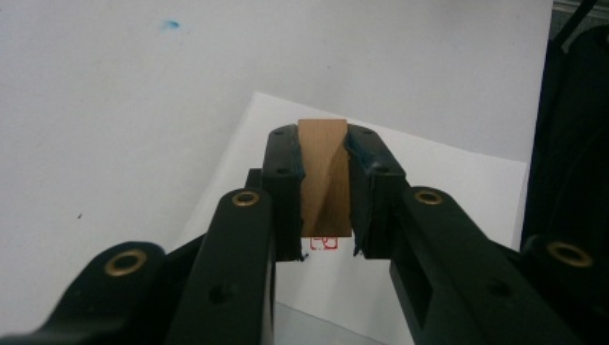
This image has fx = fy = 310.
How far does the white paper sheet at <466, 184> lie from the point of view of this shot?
around 6.1 inches
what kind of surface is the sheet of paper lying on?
a white tabletop
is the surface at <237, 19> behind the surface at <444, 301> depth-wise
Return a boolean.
true
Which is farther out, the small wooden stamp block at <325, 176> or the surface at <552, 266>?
the small wooden stamp block at <325, 176>
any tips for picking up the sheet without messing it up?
lift it gently by an edge so it doesn't crease, and keep your fingers off the red mark.
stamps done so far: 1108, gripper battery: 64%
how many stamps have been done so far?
1108 stamps
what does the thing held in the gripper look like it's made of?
it looks like it's made of wood.
